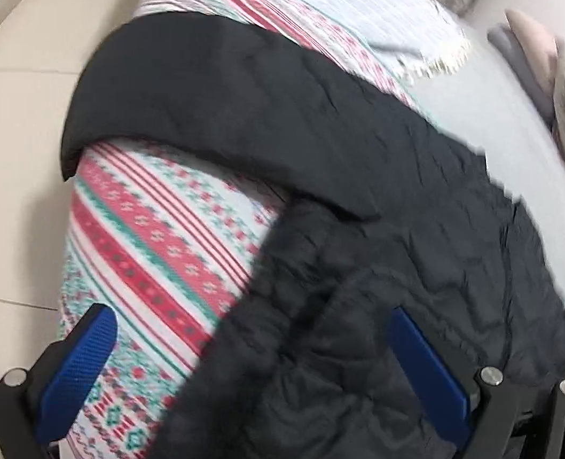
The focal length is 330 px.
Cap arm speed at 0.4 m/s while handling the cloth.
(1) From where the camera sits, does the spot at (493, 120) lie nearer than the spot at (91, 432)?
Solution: nope
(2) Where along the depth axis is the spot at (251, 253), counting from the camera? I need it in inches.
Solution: 8.1 inches
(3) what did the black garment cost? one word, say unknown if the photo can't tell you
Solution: Unknown
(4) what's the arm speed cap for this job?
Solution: The arm speed cap is 0.4 m/s.
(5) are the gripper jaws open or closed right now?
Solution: The jaws are open, with a wide gap between them.
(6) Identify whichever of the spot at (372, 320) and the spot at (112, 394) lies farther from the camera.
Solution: the spot at (372, 320)
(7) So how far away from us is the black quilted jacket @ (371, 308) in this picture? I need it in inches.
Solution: 7.2 inches
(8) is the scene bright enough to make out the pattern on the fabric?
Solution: Yes, it's well lit and the pattern shows clearly.
